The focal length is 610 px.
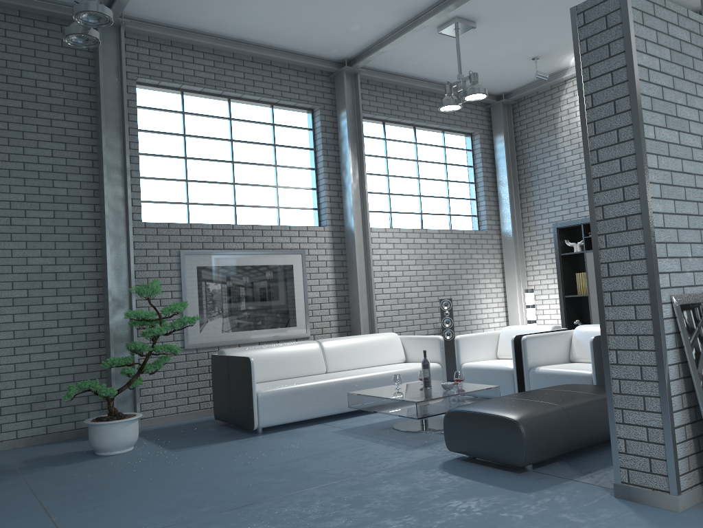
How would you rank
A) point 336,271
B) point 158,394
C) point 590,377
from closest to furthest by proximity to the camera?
point 590,377, point 158,394, point 336,271

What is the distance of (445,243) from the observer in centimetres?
844

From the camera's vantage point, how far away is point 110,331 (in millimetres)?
5529

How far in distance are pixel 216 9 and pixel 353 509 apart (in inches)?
192

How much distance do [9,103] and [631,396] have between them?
5.54 m

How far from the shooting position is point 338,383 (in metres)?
5.58

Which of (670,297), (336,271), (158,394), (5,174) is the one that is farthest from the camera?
(336,271)

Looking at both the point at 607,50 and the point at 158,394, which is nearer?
the point at 607,50

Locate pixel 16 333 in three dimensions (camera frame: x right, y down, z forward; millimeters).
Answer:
(-2952, 613, 5358)

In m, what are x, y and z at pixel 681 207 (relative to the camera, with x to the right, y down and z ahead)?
(1.65, -0.28, 3.04)

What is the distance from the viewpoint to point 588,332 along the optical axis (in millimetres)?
5646

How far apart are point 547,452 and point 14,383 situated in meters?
4.45

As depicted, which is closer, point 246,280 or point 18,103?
point 18,103

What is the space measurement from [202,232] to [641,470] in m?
4.79

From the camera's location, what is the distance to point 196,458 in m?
4.45

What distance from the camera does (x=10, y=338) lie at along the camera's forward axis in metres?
5.33

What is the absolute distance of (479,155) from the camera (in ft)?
29.7

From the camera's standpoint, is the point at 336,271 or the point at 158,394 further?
the point at 336,271

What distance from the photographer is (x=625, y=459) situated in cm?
297

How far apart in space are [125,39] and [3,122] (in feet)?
4.83

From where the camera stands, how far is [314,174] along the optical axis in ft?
24.7

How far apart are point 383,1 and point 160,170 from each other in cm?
287

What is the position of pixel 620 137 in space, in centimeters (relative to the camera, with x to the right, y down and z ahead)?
(131, -62, 297)
